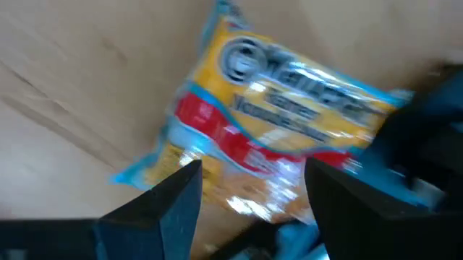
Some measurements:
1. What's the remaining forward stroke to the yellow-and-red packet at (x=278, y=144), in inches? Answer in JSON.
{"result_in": 0.9}
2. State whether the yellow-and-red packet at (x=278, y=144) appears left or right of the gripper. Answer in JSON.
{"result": "right"}
